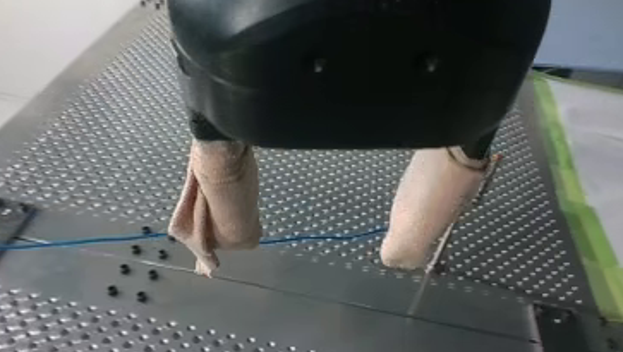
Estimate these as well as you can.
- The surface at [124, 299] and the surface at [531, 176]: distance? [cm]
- 60.4 cm
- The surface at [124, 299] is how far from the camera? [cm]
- 51.7 cm
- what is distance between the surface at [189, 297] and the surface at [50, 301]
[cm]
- 13.4 cm
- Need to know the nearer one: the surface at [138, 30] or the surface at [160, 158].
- The surface at [160, 158]
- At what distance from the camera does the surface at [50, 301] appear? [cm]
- 50.5 cm
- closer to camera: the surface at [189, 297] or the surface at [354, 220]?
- The surface at [189, 297]
